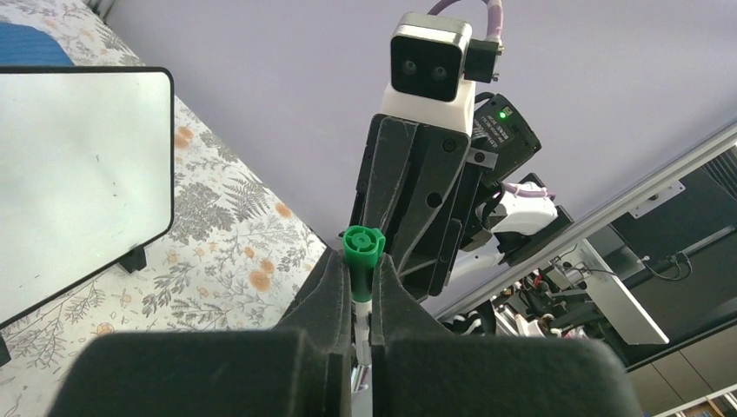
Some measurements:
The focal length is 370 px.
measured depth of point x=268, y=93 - 31.7 inches
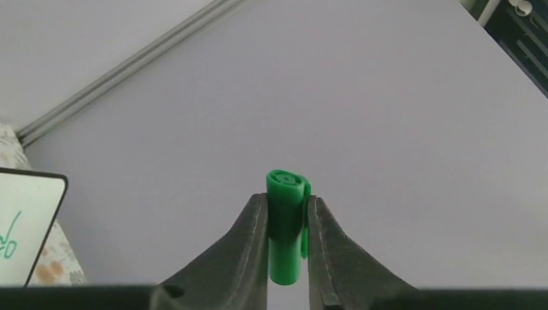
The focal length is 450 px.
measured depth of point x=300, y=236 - 5.8 inches
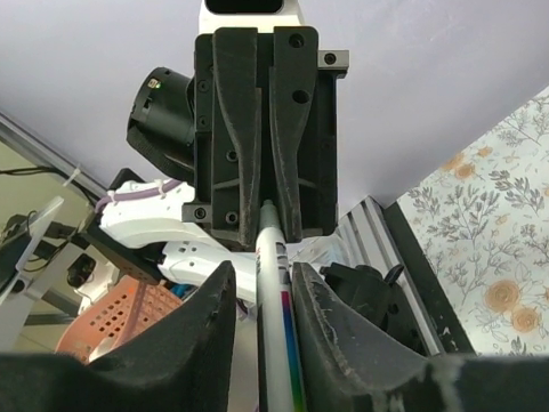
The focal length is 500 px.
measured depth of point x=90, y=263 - 55.1 inches
